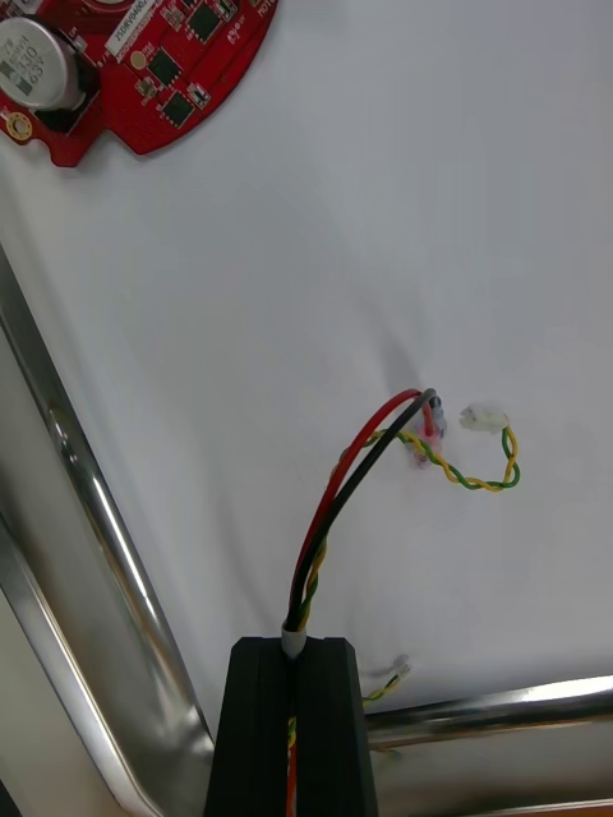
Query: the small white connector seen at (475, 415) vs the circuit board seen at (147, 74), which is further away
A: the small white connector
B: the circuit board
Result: A
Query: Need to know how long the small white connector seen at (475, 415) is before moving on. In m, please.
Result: 0.013 m
